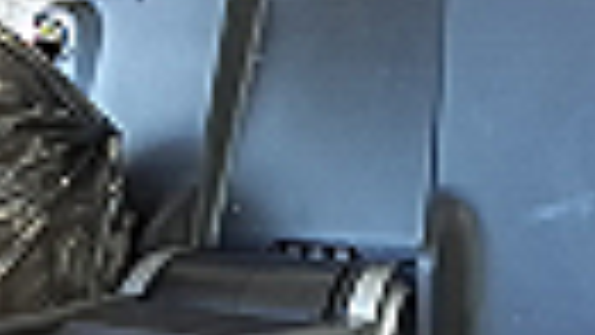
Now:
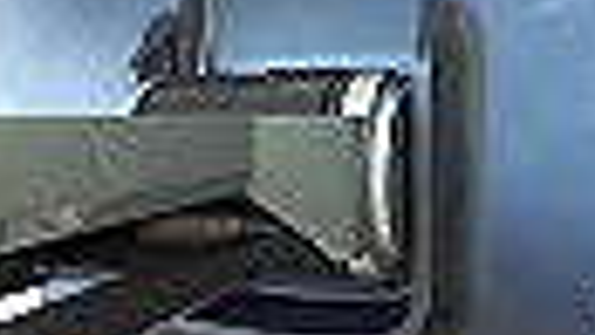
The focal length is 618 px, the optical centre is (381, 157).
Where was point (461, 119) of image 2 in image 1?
[461, 315]
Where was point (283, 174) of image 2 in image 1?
out of view
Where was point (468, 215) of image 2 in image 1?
out of view
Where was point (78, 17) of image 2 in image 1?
hidden
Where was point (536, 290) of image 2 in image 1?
out of view
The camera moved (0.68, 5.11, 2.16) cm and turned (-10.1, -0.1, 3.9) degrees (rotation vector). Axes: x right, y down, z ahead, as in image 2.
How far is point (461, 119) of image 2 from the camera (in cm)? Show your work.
Match in image 1: (461, 315)
Lens distortion: small
Without the rotation = (461, 315) rotated by (10.1, 0.1, -3.9) degrees = (466, 197)
Disparity in y = 197 − 119 = 78 px
Pixels from centre = 197 − 157 = 40 px
Depth = (focal length × move down − pixels from centre × move ahead) ÷ disparity = (618 × 5.11 − 40 × 2.16) ÷ 78 = (3157.98 − 86.4) ÷ 78 = 3071.58 ÷ 78 = 39.4 cm
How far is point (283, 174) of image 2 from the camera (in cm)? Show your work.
Match in image 1: out of view, so can't triangulate
Estimated depth ≈ 26.4 cm
